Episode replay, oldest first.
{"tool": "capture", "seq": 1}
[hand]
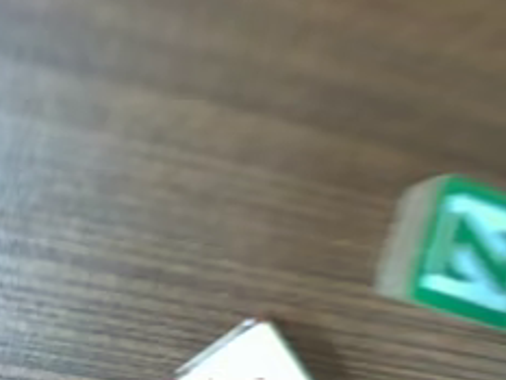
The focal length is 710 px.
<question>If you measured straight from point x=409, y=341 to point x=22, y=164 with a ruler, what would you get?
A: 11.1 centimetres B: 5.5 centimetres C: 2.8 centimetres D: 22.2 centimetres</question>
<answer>A: 11.1 centimetres</answer>
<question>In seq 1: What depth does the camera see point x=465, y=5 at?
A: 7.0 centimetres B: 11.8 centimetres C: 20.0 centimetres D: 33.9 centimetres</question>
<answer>C: 20.0 centimetres</answer>
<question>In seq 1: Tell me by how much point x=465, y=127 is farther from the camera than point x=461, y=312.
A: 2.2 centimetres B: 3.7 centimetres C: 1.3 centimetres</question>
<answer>B: 3.7 centimetres</answer>
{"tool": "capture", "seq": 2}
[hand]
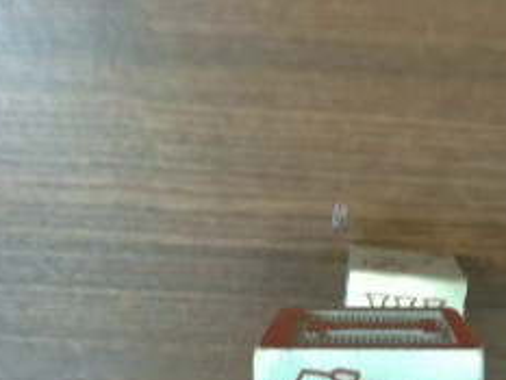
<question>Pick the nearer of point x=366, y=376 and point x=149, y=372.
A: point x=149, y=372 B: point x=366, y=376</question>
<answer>B: point x=366, y=376</answer>
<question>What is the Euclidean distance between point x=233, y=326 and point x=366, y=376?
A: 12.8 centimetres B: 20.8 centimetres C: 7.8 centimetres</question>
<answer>A: 12.8 centimetres</answer>
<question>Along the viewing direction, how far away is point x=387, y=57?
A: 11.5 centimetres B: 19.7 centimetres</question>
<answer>B: 19.7 centimetres</answer>
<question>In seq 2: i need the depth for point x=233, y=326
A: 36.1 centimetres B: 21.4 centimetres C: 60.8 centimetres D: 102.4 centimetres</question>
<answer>B: 21.4 centimetres</answer>
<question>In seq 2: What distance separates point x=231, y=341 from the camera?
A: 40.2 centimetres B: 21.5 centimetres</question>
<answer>B: 21.5 centimetres</answer>
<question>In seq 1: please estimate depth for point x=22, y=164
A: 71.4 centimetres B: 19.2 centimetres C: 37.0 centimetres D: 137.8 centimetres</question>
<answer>B: 19.2 centimetres</answer>
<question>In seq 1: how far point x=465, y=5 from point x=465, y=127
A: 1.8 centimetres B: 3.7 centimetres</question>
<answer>B: 3.7 centimetres</answer>
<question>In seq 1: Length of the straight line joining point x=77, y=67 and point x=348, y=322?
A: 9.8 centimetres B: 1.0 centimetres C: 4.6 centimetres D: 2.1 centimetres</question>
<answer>A: 9.8 centimetres</answer>
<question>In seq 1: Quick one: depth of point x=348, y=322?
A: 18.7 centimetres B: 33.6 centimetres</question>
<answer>A: 18.7 centimetres</answer>
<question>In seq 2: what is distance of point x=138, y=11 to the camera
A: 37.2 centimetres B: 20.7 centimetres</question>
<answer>B: 20.7 centimetres</answer>
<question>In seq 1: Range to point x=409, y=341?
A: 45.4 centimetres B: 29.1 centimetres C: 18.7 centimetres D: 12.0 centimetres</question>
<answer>C: 18.7 centimetres</answer>
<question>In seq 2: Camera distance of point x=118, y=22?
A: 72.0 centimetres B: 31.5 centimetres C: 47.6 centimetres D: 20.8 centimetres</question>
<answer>D: 20.8 centimetres</answer>
